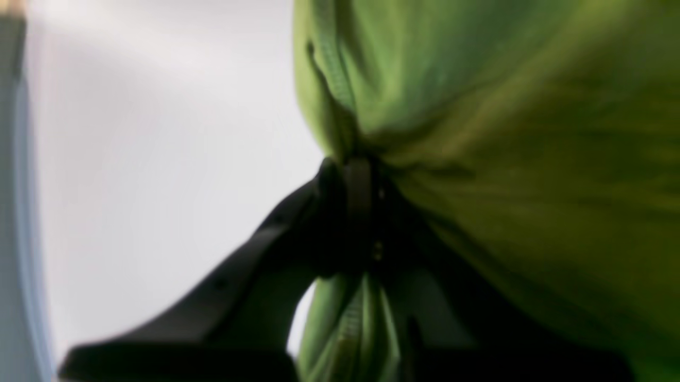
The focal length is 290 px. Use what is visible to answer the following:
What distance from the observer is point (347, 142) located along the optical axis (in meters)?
0.107

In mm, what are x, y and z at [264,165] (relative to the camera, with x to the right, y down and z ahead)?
(-37, -13, 134)

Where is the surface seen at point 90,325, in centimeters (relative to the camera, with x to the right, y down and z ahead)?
(-22.1, 11.4, 24.6)

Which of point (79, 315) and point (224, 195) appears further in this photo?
point (79, 315)

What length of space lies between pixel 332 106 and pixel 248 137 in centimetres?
5.3

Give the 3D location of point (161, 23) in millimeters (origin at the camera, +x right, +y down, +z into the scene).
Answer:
(-108, -100, 166)

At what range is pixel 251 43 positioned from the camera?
0.438 ft

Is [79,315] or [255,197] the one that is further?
[79,315]

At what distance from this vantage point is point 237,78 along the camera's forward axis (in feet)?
0.457

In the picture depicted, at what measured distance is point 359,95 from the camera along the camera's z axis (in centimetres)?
10.6

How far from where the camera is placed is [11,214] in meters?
0.314

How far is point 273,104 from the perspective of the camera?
0.129 m

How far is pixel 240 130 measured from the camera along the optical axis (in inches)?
5.53

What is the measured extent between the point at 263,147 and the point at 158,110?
0.297 feet

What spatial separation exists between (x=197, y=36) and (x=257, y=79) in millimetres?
51

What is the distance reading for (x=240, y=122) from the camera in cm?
14.0

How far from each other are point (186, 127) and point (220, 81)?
0.120 feet

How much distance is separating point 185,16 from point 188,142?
6.8cm

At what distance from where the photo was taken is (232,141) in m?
0.143

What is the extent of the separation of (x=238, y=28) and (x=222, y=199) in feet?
0.275
